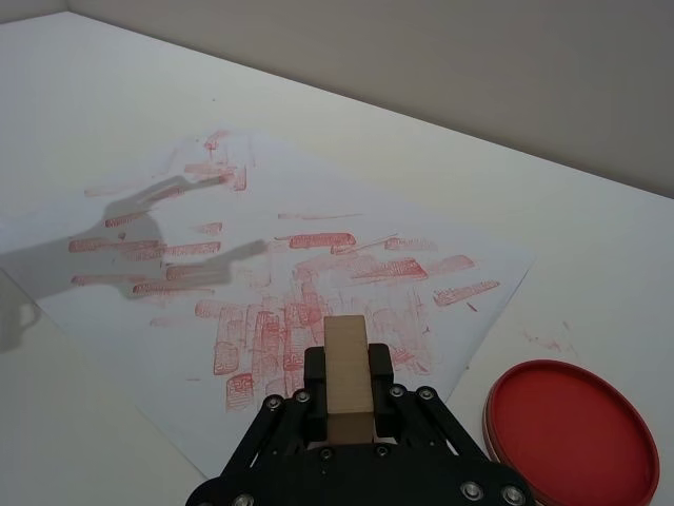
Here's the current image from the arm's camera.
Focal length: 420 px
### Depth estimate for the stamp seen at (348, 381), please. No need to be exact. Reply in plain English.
15 cm.

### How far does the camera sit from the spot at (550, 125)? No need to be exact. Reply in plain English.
The spot at (550, 125) sits about 33 cm away.

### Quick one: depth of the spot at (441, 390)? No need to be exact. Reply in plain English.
Maybe 19 cm.

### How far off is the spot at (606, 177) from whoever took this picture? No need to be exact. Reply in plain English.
Somewhere near 33 cm.

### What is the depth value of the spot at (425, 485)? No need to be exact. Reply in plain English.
Somewhere near 10 cm.

